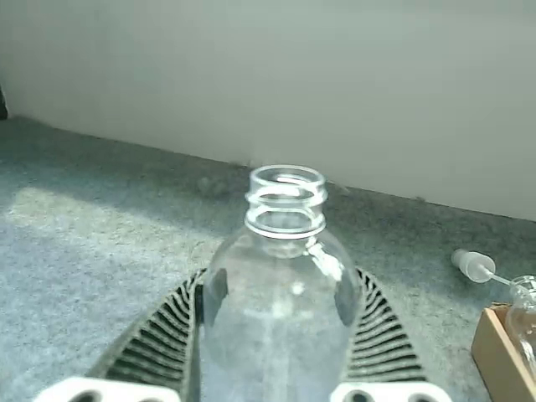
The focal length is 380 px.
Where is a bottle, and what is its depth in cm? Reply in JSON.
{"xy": [281, 293], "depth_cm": 10.6}
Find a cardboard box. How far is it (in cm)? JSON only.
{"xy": [507, 377], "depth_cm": 21.9}
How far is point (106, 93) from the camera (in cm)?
55.2
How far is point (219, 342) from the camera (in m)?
0.109
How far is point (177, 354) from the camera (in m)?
0.088
